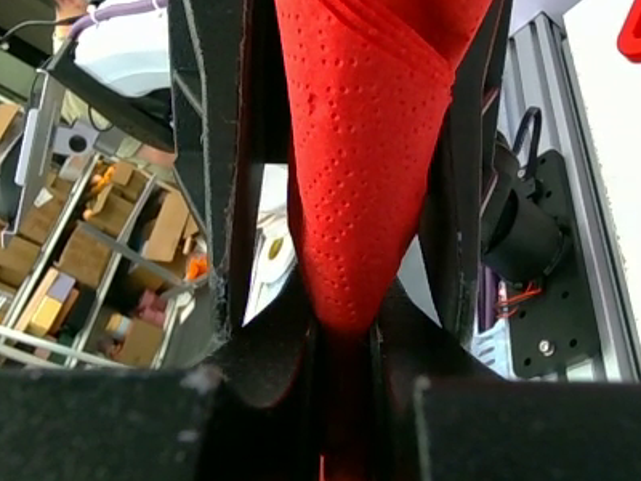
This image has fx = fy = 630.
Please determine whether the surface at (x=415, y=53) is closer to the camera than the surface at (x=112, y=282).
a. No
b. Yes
b
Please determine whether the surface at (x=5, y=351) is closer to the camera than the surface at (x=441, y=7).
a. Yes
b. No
b
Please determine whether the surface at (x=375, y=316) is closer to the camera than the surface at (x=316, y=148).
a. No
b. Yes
a
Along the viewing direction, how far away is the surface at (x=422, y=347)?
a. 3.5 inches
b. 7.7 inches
a
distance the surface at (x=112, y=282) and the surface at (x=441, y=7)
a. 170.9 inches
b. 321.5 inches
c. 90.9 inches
a
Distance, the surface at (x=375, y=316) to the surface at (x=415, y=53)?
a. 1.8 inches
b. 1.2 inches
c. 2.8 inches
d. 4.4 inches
a
